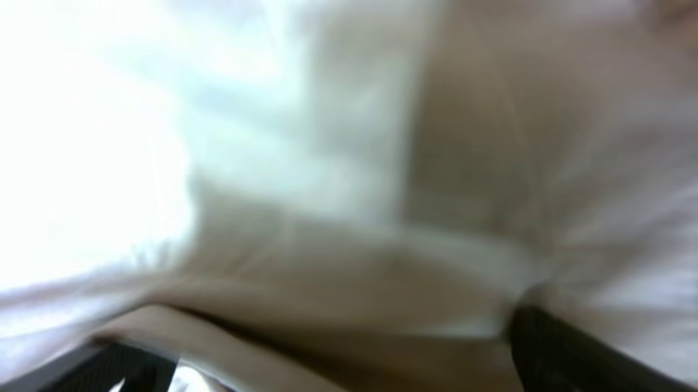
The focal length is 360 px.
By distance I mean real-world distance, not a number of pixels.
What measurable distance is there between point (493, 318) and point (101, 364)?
0.094 m

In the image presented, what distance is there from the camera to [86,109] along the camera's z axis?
0.094 metres

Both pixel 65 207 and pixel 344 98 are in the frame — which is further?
pixel 65 207

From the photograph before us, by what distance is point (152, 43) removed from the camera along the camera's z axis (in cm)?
8.6

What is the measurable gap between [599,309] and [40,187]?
0.533ft

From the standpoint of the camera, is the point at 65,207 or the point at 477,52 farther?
the point at 65,207

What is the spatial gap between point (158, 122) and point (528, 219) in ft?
0.324

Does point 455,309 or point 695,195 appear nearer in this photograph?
point 695,195

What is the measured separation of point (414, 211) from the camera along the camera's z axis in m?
0.092

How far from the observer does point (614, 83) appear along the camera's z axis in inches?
2.86

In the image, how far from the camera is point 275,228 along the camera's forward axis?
9.9 cm

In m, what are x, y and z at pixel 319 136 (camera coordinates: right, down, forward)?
(-0.007, -0.015, 0.089)

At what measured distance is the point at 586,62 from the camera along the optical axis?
73 millimetres

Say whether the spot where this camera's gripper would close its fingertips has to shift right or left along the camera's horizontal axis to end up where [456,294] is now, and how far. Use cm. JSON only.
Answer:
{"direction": "right", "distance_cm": 3.1}

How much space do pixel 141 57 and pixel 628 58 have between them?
4.32 inches

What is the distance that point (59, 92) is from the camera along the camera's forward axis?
0.094 metres

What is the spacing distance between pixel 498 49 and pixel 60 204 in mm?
127

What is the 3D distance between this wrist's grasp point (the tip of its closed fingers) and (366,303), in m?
0.010

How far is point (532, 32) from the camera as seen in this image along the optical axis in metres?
0.073

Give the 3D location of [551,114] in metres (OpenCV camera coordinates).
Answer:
(0.046, -0.018, 0.079)

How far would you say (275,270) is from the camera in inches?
4.04

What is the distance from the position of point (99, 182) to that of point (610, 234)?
13.7 centimetres

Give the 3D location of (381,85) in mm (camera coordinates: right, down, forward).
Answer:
(8, -25, 82)

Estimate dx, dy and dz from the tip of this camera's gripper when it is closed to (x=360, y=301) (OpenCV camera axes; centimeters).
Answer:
(0.4, -0.4, 0.7)
